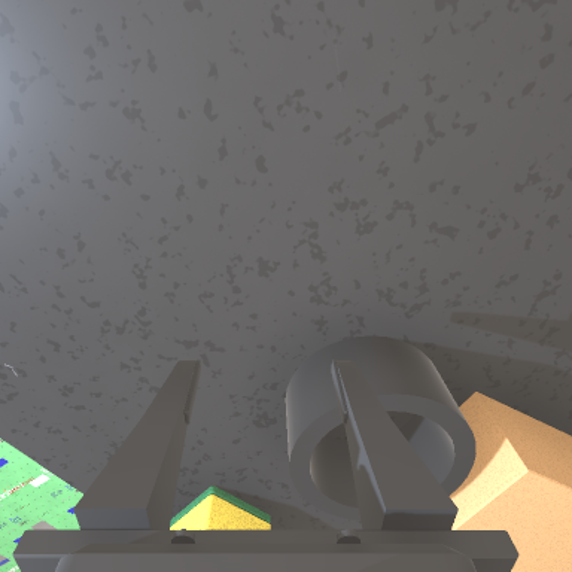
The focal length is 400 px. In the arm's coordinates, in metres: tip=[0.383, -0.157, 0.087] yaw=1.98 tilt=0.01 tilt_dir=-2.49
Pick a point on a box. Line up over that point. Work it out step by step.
Box: at (541, 492)
Going straight down, the gripper lands at: (266, 278)
Offset right in the picture ≈ 0.144 m
Offset up in the picture ≈ -0.094 m
Picture right, in the arm's axes = (cos(yaw), sin(yaw)) = (cos(1.98), sin(1.98)) = (-0.398, 0.917)
Picture up, in the arm's axes = (-sin(yaw), cos(yaw)) = (-0.917, -0.398)
Move = offset right · picture right + offset up · picture up = 0.144 · (-0.398, 0.917) + (-0.094) · (-0.917, -0.398) = (0.029, 0.169) m
New position = tip + move = (0.383, -0.157) + (0.029, 0.169) = (0.412, 0.012) m
Length of the move = √(0.029² + 0.169²) = 0.171 m
Lined up already (within 0.02 m)? 0.171 ≥ 0.02, so no
